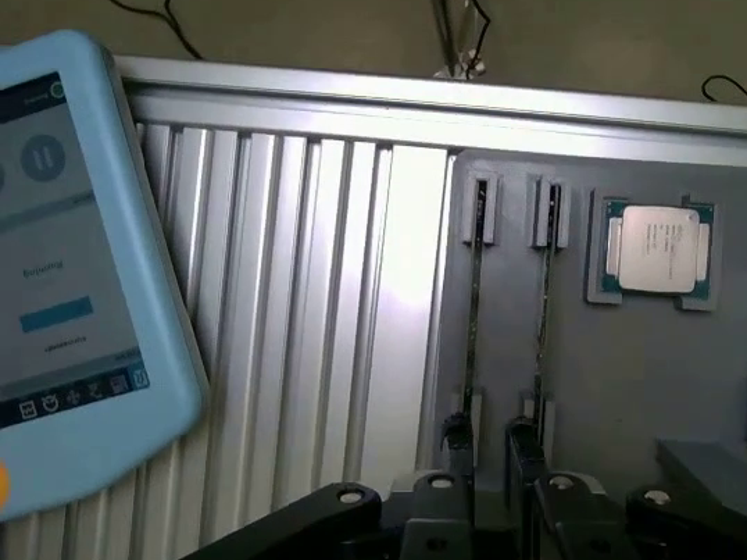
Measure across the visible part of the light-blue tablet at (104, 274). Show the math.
Real span ≈ 22.1 cm
Opposite edges: (104, 49), (104, 488)
Span in the image = 488 - 49 = 439 px
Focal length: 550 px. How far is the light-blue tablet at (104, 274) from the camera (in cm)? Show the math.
Distance from the camera = focal length × real span / span in the image = 550 × 22.1 / 439 = 27.7 cm
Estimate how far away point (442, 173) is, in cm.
29.7
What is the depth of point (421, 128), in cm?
29.8
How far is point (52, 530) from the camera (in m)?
0.311
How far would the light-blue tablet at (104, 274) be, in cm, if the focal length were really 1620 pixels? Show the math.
Distance from the camera = focal length × real span / span in the image = 1620 × 22.1 / 439 = 81.6 cm
